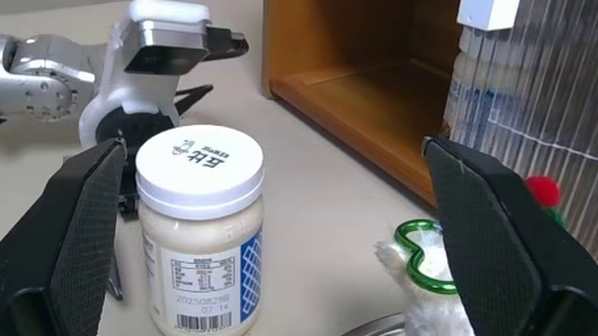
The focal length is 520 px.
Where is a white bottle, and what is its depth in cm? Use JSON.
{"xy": [201, 172], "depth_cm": 21.1}
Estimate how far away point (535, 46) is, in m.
0.227
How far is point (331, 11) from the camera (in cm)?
42.3
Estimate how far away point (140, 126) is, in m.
0.300
